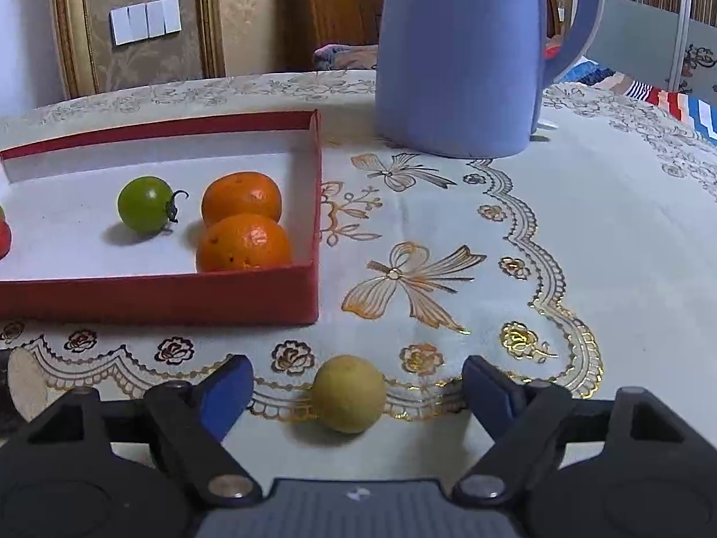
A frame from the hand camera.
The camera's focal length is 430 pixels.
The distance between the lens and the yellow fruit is 139 millimetres.
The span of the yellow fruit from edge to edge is 26 millimetres.
